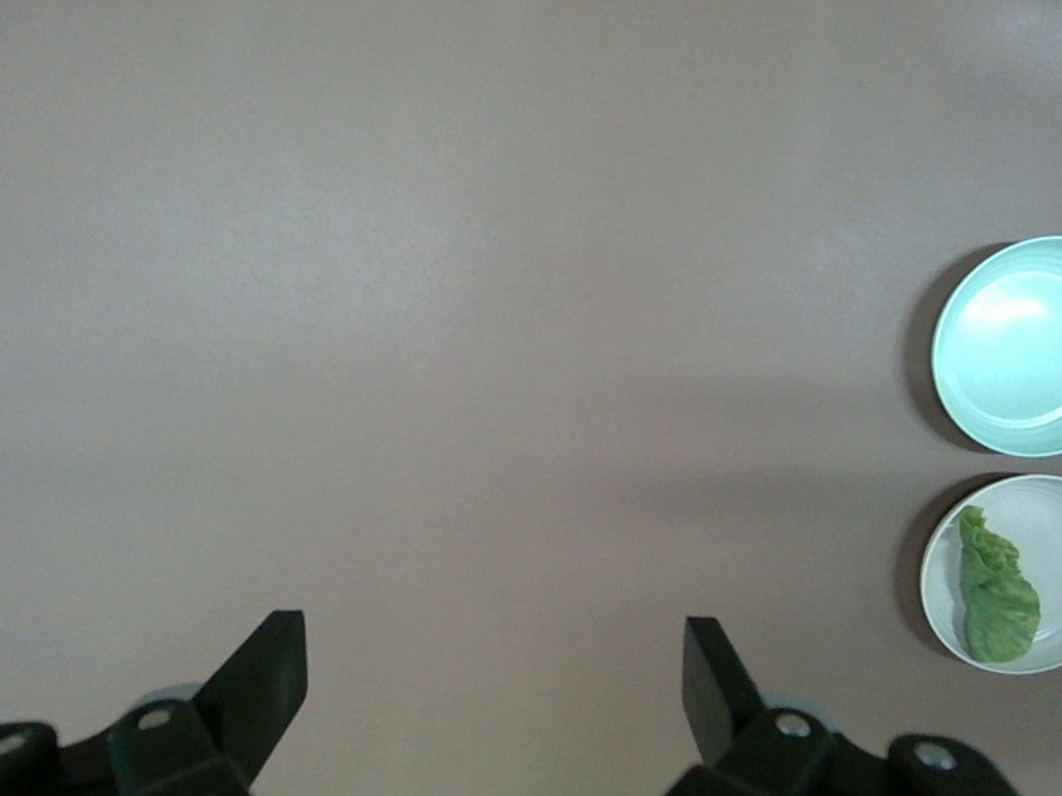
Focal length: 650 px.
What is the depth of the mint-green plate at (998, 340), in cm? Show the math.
Physical span: about 17.8 cm
Edge pixels: (997, 254), (997, 450)
Span in the image = 450 - 254 = 196 px
Distance from the camera = focal length * physical span / span in the image = 650 * 17.8 / 196 = 59.0 cm
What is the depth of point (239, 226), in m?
0.583
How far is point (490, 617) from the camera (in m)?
0.632
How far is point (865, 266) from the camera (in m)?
0.587
